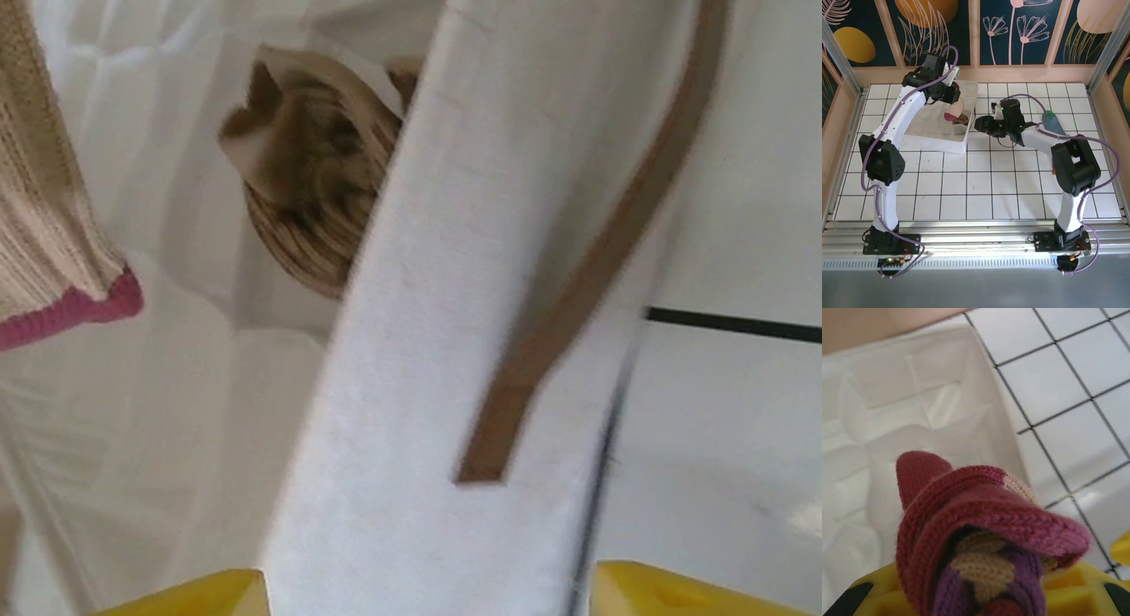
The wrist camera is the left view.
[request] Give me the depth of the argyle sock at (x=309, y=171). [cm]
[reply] roughly 18 cm
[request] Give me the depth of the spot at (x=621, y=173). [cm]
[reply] roughly 17 cm
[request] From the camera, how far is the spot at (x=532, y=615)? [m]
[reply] roughly 0.20 m
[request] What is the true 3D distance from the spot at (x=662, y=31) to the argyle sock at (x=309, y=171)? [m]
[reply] roughly 0.09 m
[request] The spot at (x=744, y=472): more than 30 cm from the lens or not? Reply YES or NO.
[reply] NO
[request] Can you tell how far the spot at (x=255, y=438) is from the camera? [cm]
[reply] roughly 25 cm
